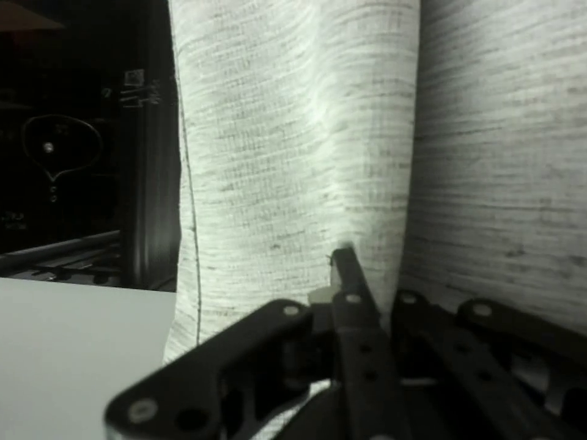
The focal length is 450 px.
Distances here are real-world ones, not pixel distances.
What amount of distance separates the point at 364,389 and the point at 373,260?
6.7 centimetres

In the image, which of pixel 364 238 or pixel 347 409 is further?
pixel 364 238

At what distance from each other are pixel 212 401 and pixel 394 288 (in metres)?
0.069

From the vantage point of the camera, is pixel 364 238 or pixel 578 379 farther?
pixel 364 238

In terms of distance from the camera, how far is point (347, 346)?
0.099 m

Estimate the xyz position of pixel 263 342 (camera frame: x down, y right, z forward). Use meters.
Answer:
(0.029, -0.007, 0.106)

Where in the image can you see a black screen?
(40,140)

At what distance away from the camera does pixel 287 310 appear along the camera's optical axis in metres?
0.120

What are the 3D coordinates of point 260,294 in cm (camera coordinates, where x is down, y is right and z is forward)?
(3.2, -1.4, 19.4)

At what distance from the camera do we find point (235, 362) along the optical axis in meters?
0.099

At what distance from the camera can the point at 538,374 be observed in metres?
0.110

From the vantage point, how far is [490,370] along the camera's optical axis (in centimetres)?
9.3

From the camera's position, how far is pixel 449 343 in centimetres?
10.1

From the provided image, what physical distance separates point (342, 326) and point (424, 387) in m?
0.023

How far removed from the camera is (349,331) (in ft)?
0.344

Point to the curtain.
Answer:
[268,153]

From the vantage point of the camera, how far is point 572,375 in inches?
4.08
